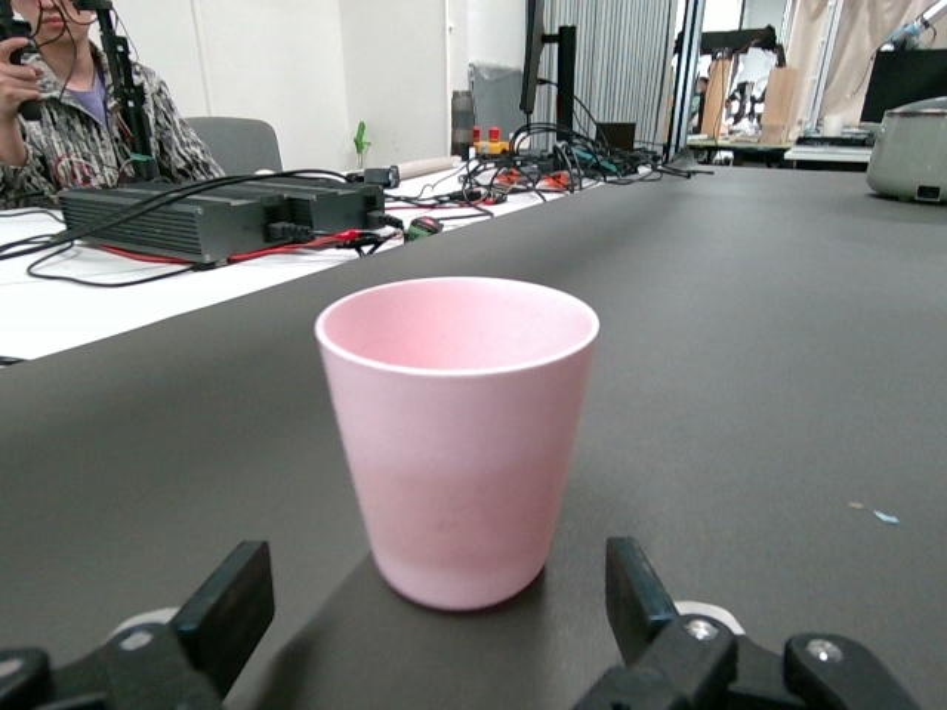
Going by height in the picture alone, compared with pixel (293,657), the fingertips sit higher.
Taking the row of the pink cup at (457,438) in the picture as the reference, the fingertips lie below it.
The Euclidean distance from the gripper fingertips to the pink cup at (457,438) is 53 millimetres.
